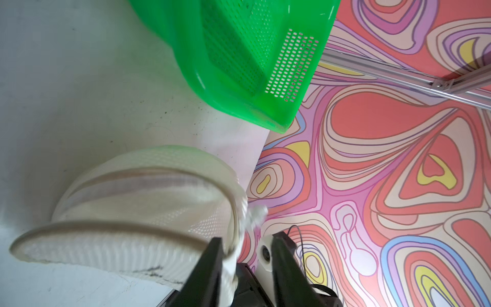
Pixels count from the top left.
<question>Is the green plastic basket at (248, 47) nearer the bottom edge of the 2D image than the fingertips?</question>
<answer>no</answer>
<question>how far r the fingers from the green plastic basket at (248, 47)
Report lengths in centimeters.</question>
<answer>28.9</answer>
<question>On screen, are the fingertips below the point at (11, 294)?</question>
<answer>no</answer>
